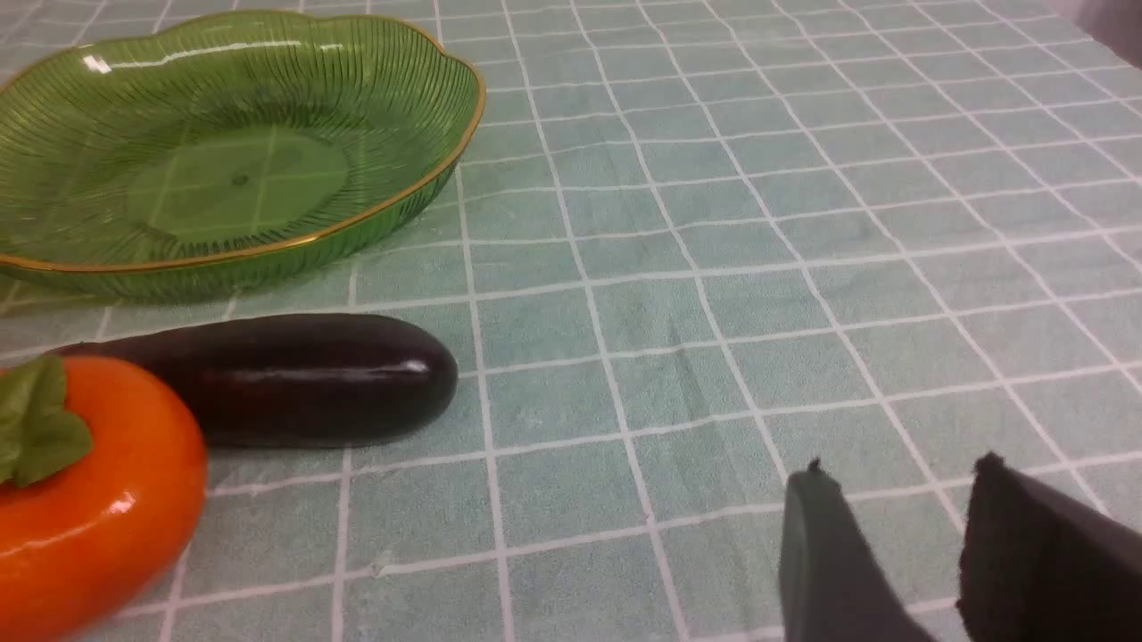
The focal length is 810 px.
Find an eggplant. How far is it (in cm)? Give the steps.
Pixel: (287, 380)
Edge pixels: (256, 318), (256, 446)
Span in pixels = 446 − 318 = 128 px
Actual span ≈ 4.3 cm
Distance = focal length × actual span ÷ span in pixels = 810 × 4.3 ÷ 128 = 27.2 cm
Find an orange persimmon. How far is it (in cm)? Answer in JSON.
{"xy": [96, 524], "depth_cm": 20.4}
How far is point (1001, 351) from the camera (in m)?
0.320
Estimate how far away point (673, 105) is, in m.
0.475
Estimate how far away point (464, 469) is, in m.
0.276
